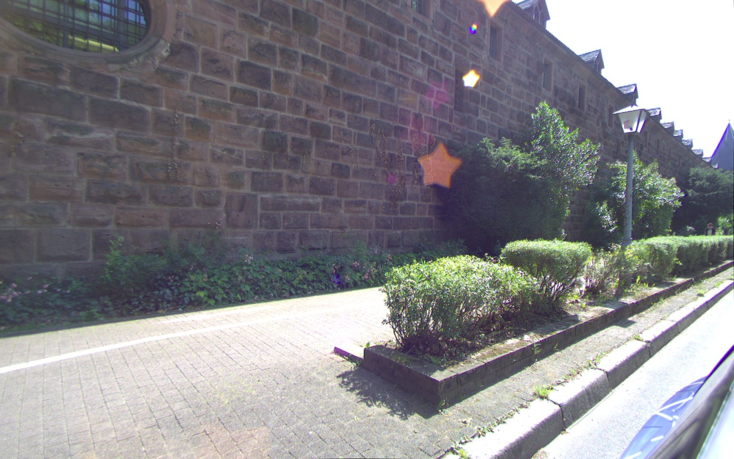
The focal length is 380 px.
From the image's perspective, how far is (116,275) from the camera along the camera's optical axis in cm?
516

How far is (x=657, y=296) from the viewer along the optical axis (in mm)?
6448

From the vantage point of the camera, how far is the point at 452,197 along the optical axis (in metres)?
11.0

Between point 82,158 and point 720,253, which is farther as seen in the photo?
point 720,253

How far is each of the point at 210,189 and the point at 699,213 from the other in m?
41.1

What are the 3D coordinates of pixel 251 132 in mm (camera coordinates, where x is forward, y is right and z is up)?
(7417, -2166, 1736)

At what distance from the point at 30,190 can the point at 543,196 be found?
12.6 m

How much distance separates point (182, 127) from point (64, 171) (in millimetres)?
1840

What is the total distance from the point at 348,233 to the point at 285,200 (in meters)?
1.66

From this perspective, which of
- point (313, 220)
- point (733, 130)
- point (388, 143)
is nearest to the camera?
point (313, 220)

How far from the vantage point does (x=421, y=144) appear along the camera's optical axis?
1074 cm

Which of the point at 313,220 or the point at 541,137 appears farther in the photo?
the point at 541,137

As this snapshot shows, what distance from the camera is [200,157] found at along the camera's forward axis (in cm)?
680

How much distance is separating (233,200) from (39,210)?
2.82 metres

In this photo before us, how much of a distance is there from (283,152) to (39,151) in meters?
3.89

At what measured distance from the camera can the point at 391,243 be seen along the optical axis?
10045mm

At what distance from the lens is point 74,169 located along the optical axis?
223 inches

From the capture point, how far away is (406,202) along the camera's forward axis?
10449mm

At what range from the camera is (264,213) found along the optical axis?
765cm

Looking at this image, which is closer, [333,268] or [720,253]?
[333,268]

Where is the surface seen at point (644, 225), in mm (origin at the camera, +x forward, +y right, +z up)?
(22395, 16660, -28)

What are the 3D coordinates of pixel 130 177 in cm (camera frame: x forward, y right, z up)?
(611, -373, 74)

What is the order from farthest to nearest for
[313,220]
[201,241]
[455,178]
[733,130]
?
[733,130] > [455,178] > [313,220] > [201,241]
